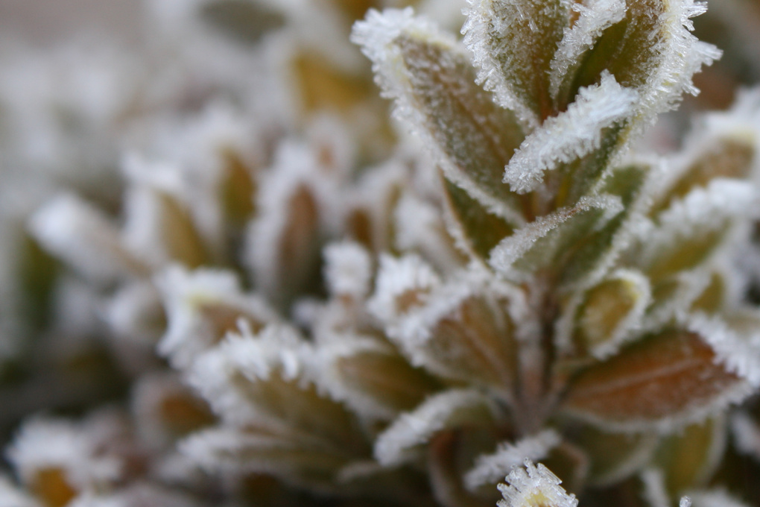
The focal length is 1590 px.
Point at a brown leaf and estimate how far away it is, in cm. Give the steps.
Position in the image: (654, 382)
Edge pixels: (562, 404), (738, 376)
Apparent size = sqrt((738 - 562)^2 + (404 - 376)^2) = 178 px
True size: about 1.2 cm
Distance = focal length * true size / apparent size = 1590 * 1.2 / 178 = 10.7 cm
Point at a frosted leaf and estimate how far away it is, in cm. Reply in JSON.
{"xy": [515, 1], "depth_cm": 9.9}
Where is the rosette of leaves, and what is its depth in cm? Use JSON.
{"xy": [572, 212], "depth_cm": 9.9}
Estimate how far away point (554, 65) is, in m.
0.099
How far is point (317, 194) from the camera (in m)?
0.134
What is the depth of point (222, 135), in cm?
14.2
